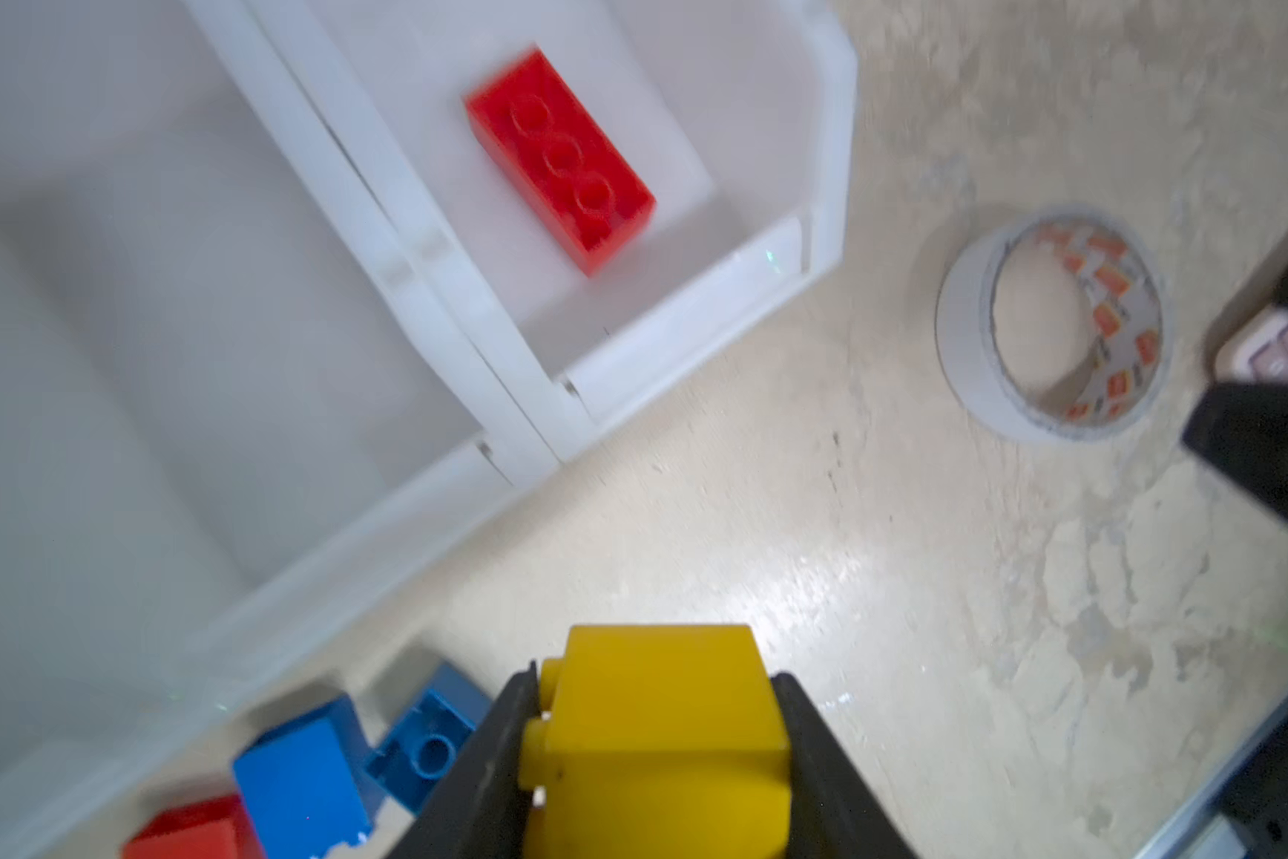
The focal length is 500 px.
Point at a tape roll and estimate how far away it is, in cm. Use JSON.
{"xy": [1096, 246], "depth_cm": 21.5}
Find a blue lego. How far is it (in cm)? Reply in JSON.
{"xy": [309, 794], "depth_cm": 16.3}
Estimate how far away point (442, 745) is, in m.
0.167
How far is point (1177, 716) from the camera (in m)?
0.230
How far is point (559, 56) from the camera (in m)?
0.194
